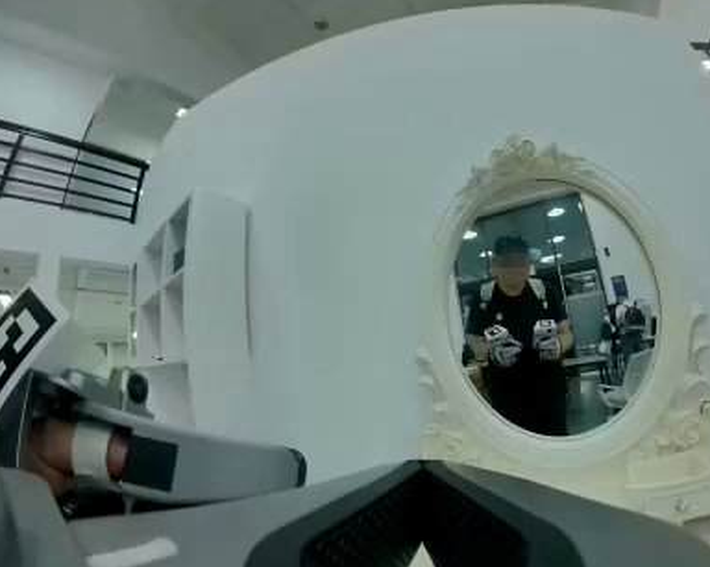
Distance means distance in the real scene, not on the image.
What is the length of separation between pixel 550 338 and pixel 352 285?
1.733ft

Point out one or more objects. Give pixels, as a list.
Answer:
- mirror (555, 313)

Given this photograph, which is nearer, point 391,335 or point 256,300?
point 391,335

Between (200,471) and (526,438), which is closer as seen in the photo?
(200,471)

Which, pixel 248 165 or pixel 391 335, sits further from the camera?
pixel 248 165

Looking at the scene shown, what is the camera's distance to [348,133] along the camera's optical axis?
903 millimetres

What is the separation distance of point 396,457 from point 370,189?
2.413 ft

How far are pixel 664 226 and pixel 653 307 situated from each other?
161mm

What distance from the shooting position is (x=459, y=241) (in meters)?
0.609

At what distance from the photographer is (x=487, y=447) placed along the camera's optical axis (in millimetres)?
481

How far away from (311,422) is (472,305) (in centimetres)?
63.0

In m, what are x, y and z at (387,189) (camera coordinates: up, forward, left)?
(0.258, 0.759, -0.081)

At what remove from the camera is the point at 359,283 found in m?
0.781

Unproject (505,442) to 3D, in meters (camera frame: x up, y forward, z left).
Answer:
(-0.320, 0.447, -0.292)

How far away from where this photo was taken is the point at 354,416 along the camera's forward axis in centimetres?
74.1

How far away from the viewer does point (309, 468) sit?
2.750 feet

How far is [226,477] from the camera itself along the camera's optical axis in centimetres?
10.1

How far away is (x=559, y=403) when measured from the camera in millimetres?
436
